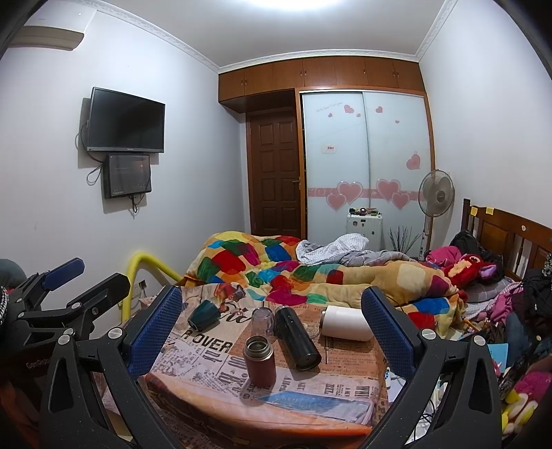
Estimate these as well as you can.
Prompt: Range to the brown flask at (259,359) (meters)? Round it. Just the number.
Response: 0.3

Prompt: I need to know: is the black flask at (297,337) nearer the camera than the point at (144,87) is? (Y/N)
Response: Y

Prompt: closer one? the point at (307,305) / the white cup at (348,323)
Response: white cup at (348,323)

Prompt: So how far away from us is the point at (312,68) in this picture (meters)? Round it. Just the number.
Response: 1.9

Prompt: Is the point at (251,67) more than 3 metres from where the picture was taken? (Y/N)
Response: N

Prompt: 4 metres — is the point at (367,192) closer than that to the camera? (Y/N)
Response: Y

